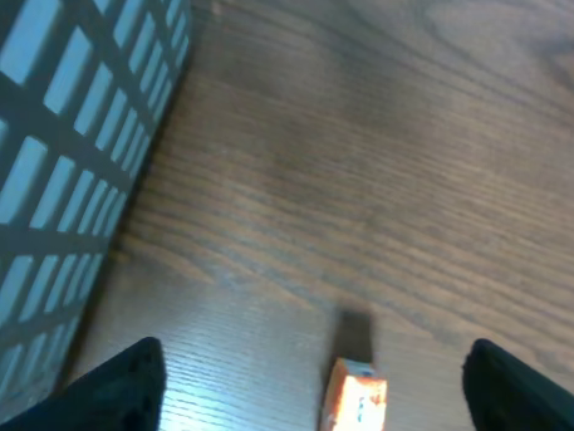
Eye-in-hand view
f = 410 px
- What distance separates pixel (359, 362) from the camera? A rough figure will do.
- The picture puts pixel (359, 362) at a depth of 28 centimeters.
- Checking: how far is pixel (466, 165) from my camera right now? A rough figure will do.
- The distance between the lens and pixel (466, 165) is 31 centimeters.
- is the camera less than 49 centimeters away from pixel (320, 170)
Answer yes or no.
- yes
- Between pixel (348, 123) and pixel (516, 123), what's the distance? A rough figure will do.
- Measured in 3D, the distance from pixel (348, 123) to pixel (516, 123) is 14 centimeters.
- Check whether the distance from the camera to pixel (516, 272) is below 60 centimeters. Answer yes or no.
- yes
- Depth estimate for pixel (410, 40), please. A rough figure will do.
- The camera depth at pixel (410, 40) is 32 centimeters.
